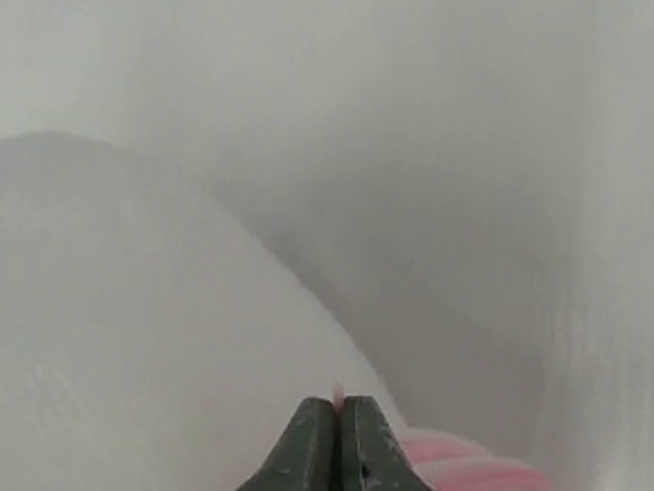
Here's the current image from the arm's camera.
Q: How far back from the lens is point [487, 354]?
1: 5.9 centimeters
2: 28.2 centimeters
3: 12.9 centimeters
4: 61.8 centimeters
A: 2
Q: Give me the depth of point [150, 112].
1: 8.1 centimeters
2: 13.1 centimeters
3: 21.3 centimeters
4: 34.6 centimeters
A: 4
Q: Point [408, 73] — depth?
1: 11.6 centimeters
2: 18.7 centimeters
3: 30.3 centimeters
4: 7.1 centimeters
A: 3
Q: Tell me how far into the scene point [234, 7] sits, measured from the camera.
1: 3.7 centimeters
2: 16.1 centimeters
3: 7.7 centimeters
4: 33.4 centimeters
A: 4
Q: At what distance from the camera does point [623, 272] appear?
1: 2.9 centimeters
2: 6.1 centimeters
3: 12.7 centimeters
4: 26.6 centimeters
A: 4
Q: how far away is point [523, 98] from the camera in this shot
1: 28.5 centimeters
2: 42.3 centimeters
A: 1
